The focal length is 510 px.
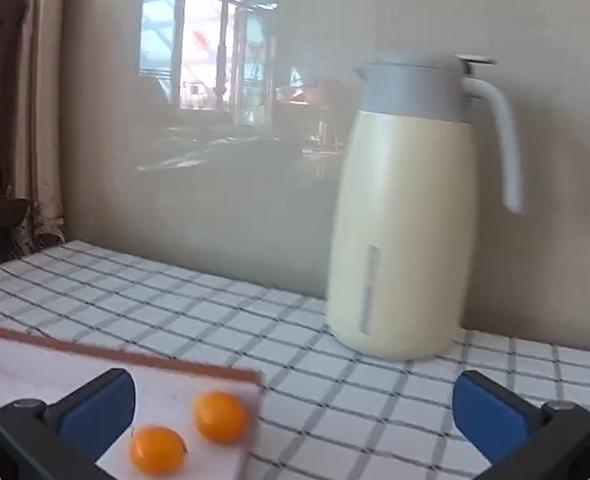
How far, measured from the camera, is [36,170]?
73.2 cm

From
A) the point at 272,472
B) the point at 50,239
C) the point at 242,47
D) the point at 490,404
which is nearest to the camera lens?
the point at 490,404

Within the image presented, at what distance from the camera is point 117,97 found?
70.7 cm

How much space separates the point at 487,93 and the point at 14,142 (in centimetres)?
68.8

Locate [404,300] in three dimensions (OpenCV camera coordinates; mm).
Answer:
(95, 52, 437)

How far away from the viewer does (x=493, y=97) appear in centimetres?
39.5

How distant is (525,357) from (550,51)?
12.50 inches

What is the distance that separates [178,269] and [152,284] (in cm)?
6.0

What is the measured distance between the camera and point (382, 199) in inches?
16.96

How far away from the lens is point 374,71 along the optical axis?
1.421 ft

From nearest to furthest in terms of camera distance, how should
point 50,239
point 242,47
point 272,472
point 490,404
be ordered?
point 490,404 < point 272,472 < point 242,47 < point 50,239

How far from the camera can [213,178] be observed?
2.183 feet

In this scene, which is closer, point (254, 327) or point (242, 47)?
point (254, 327)

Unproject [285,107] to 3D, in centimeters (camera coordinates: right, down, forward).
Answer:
(-1.2, -15.9, 60.5)

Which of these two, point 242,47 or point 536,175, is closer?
point 536,175

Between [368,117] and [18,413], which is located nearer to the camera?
[18,413]

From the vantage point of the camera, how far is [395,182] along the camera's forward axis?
42.4cm

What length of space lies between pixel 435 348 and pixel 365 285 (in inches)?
3.66

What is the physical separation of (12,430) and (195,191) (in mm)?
622

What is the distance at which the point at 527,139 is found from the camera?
49.8 cm

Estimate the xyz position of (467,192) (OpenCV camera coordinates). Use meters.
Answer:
(0.150, -0.042, 0.431)

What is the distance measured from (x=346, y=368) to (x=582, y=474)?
0.374 m

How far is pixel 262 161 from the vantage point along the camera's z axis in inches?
24.85
